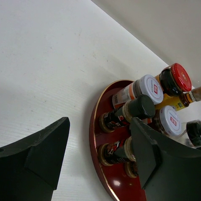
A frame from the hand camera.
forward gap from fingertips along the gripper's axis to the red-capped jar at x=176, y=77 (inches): 6.2
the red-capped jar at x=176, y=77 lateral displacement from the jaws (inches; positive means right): 5.7
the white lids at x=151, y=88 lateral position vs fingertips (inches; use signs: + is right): 3.7
